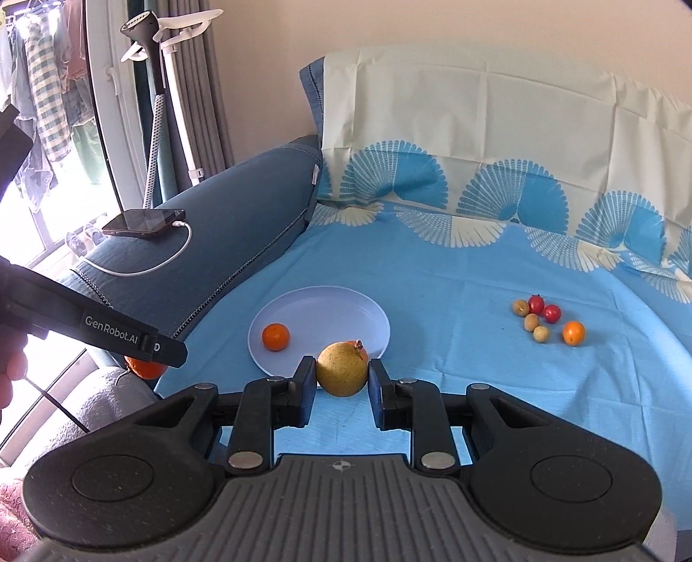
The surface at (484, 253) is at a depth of 0.624 m.
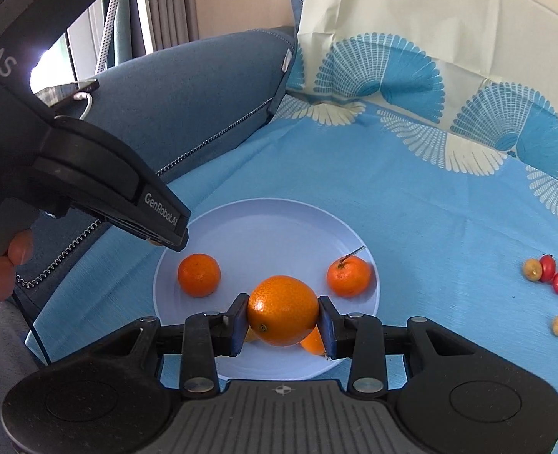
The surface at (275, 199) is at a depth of 0.313 m.
